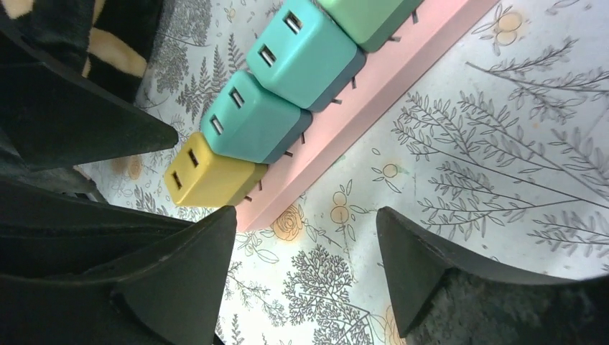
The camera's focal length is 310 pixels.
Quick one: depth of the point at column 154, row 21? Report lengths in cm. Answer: Approximately 32.6 cm.
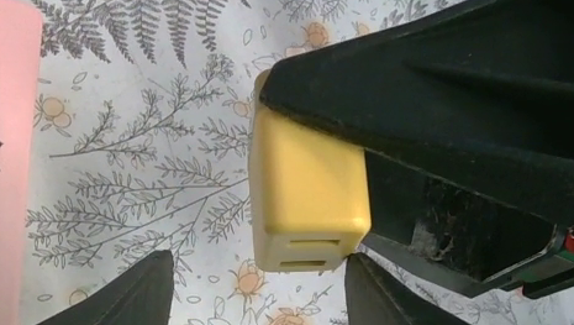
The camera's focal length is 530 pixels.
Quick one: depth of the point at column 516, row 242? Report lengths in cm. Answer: Approximately 15.4 cm.
